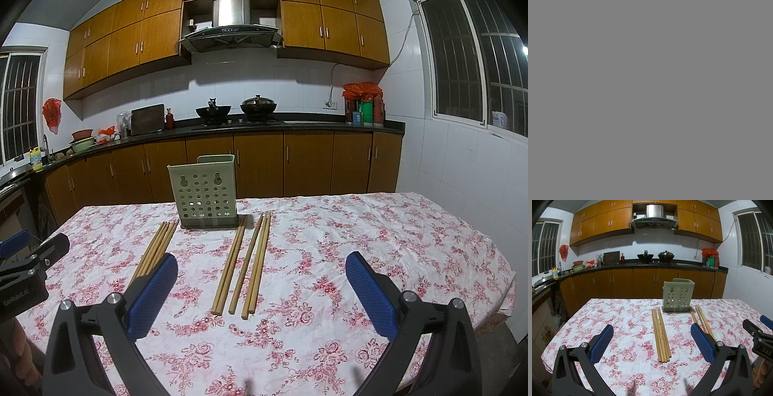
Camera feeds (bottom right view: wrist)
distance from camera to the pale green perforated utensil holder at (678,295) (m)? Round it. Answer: In this image, the depth of the pale green perforated utensil holder at (678,295) is roughly 0.4 metres.
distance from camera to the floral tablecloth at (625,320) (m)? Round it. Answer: In this image, the depth of the floral tablecloth at (625,320) is roughly 0.4 metres.
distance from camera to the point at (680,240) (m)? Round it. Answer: In this image, the depth of the point at (680,240) is roughly 1.8 metres.
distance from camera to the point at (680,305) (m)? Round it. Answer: In this image, the depth of the point at (680,305) is roughly 0.4 metres.
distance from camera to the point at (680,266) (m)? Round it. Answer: In this image, the depth of the point at (680,266) is roughly 1.5 metres.
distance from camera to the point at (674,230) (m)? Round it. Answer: In this image, the depth of the point at (674,230) is roughly 1.6 metres.
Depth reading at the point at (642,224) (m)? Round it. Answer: The photo places the point at (642,224) at a depth of 1.4 metres.
